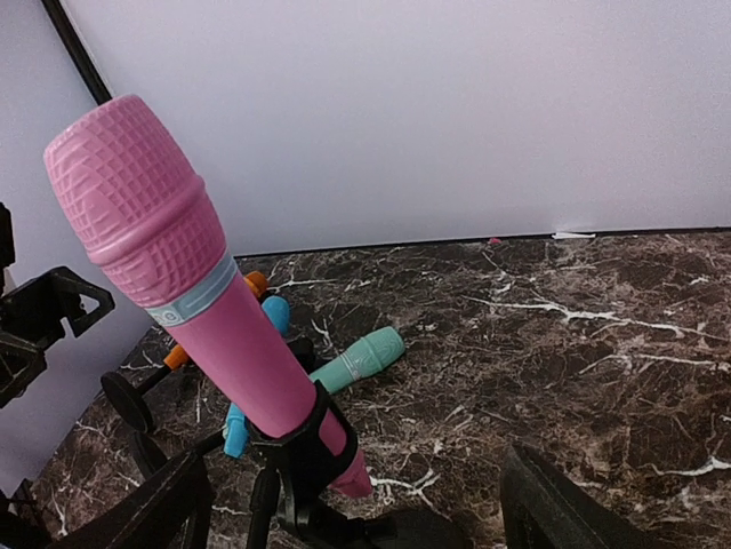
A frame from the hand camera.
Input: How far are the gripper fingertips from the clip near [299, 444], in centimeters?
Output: 6.7 centimeters
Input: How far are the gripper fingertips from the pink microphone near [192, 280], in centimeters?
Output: 7.2 centimeters
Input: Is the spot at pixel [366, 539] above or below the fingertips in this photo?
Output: below
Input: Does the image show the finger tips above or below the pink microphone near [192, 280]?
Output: below
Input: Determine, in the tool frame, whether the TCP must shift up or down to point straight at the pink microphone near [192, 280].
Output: up
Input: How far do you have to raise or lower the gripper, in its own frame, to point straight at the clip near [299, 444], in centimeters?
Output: 4.3 centimeters down
